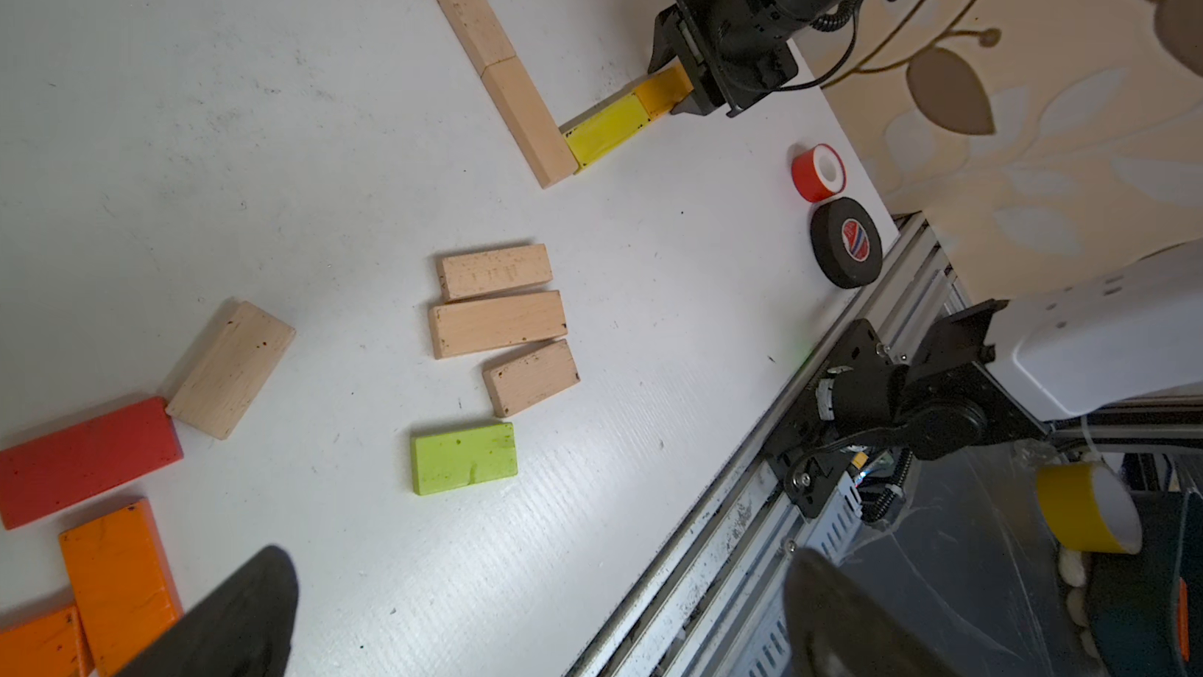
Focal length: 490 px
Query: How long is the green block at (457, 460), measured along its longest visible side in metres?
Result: 0.059 m
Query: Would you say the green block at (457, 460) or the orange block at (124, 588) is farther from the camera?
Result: The green block
